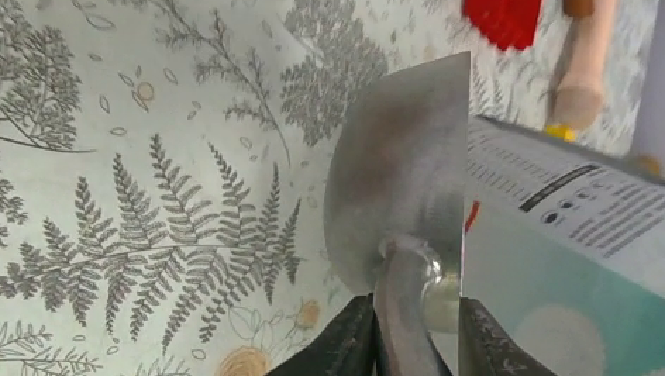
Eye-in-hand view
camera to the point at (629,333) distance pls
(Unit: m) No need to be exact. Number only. 0.22
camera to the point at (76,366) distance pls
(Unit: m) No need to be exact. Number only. 0.27
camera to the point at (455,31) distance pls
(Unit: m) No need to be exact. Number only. 0.46
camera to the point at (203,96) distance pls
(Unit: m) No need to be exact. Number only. 0.30
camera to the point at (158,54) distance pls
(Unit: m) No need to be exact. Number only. 0.28
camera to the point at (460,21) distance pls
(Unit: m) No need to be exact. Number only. 0.46
